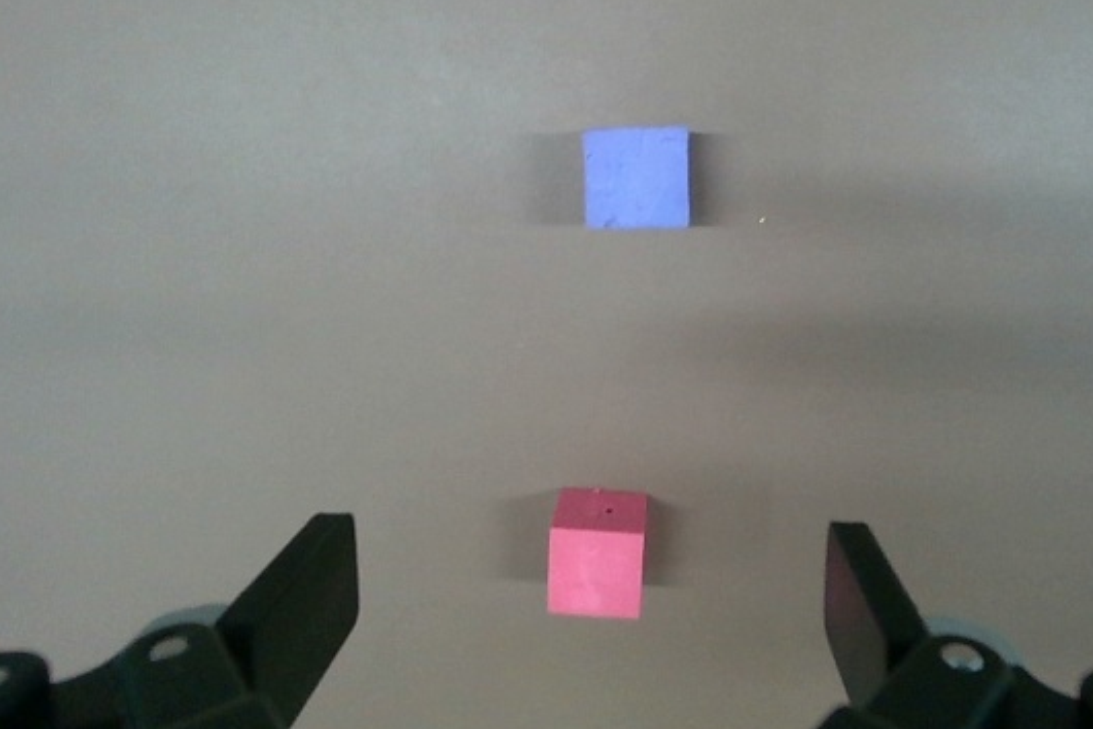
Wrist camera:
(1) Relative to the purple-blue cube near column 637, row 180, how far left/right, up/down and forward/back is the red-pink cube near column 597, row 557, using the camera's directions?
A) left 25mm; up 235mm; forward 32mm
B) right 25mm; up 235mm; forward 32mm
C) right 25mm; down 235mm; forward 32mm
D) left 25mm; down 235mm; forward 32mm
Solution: D)
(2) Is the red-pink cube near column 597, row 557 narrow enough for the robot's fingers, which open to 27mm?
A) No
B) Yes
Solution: A)
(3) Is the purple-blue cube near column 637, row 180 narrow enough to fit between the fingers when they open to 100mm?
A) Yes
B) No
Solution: A)
